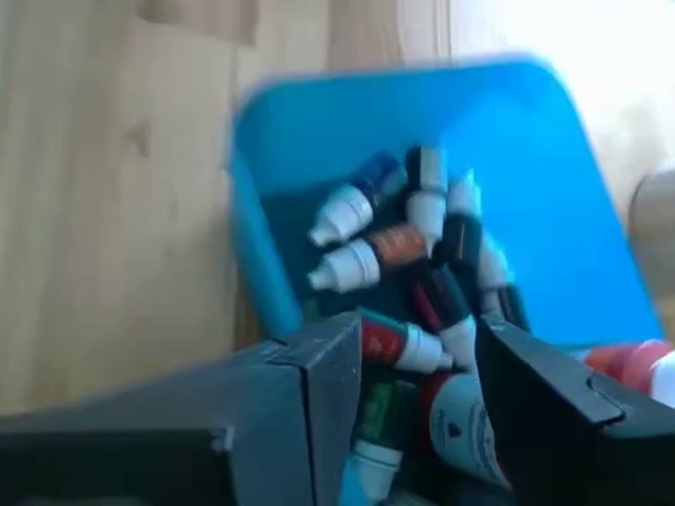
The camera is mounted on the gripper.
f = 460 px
To get my fingers lined up with the white cap at <346, 211>, which way and how far do I move sideways? Report lengths in cm. Use a full sentence. -> Seen from the wrist camera, the white cap at <346, 211> is offset from the fingertips by 2.4cm to the left.
find the forward offset of the white cap at <346, 211> from the fingertips along the tool axis
Report lengths in cm. Use a full sentence. -> Depth-wise, along the approach, the white cap at <346, 211> lies in front of the fingers by 7.2cm.
